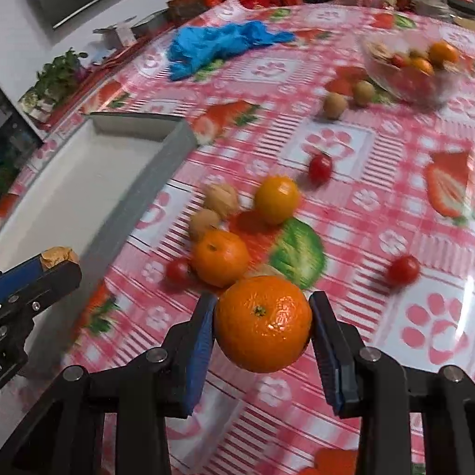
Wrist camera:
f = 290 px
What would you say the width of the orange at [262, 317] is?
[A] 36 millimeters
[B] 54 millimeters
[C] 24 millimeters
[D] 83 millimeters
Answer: A
